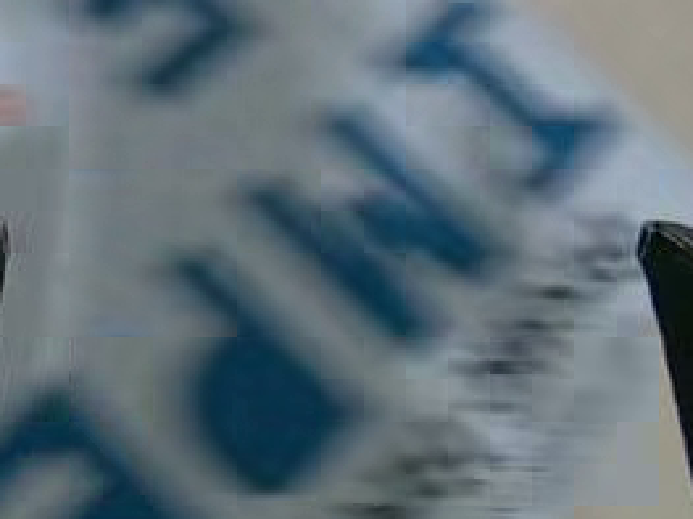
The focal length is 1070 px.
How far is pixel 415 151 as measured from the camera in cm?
15.2

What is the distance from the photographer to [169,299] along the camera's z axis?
0.138m

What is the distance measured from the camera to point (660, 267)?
10.6cm

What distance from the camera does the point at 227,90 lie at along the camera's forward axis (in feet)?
0.485

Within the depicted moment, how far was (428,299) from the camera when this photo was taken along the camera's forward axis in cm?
14.5

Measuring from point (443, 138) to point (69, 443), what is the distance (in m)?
0.066

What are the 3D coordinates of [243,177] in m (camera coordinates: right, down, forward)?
(-0.014, -0.011, 0.144)

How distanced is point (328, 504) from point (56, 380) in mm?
36

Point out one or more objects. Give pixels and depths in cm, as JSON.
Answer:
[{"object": "book", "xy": [185, 154], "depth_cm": 14.3}]

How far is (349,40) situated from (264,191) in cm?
2.8

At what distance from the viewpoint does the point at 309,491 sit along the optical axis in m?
0.135

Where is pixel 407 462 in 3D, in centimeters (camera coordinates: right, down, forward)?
(0.7, 2.5, 13.9)

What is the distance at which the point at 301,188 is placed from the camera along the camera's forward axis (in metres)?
0.146

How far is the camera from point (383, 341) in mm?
143

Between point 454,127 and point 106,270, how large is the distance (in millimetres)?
54
